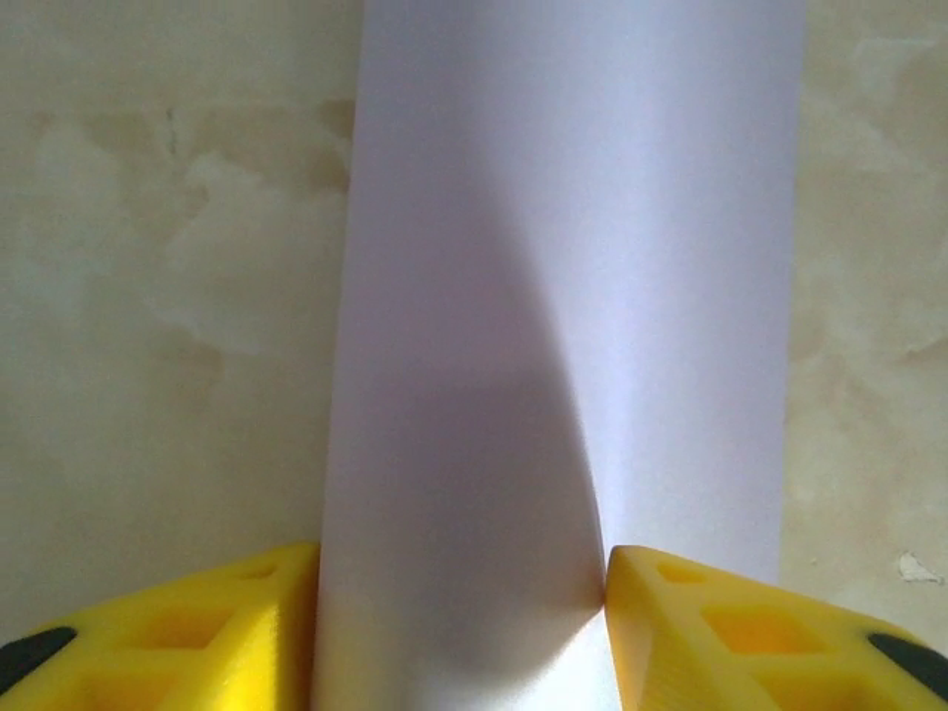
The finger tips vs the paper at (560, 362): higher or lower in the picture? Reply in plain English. The finger tips are lower in the picture.
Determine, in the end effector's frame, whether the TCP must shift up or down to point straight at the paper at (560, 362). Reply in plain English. In the gripper's own frame, the vertical direction toward the paper at (560, 362) is up.
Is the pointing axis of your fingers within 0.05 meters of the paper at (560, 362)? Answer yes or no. yes
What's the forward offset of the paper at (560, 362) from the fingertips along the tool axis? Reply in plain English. Counting only the direction the gripper points, the paper at (560, 362) is ahead of the jaw tips by 11 millimeters.
